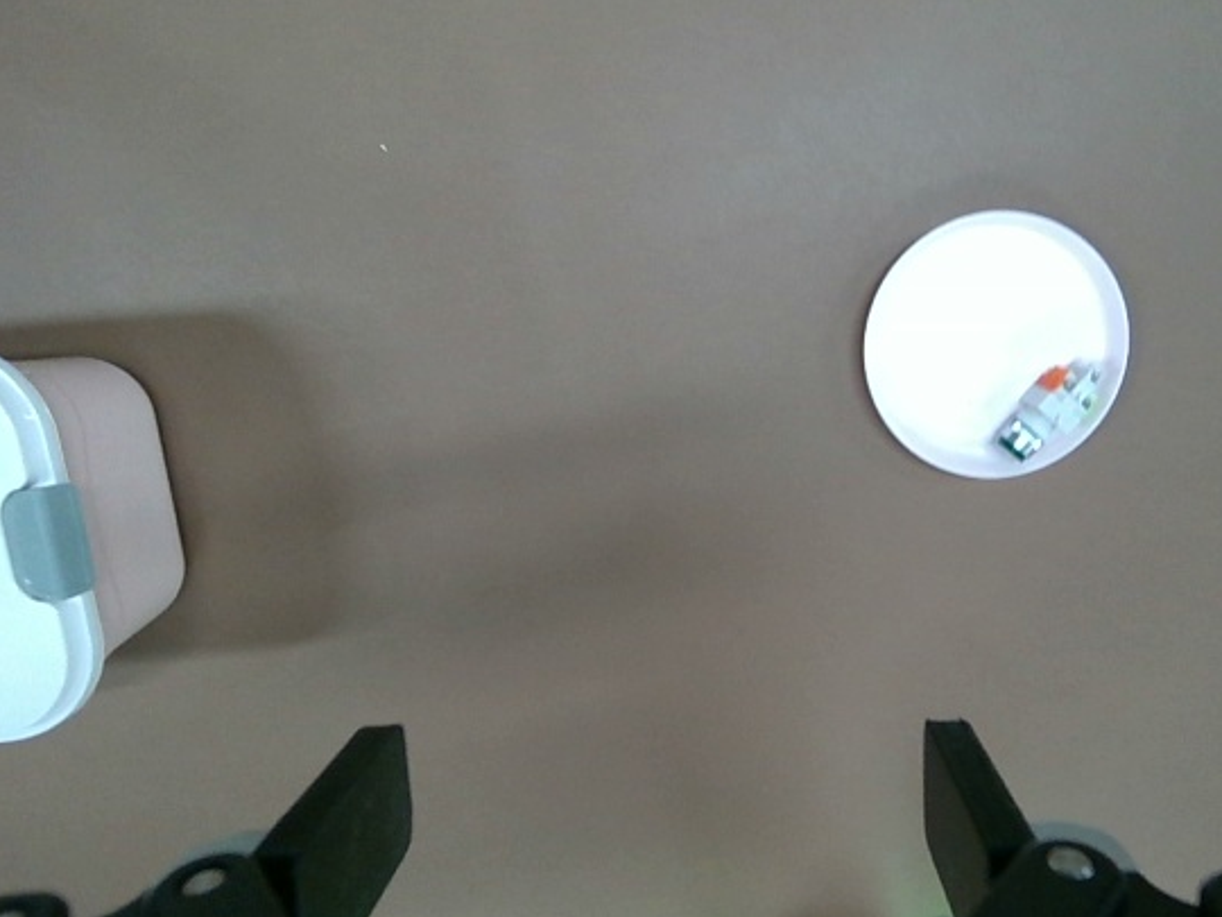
Would turning the camera left swing it toward or away from the white plate located at (956,304)?
=> Away from.
If the camera were level and pointing due south, would the white plate located at (956,304) be toward the west or east?
=> West.
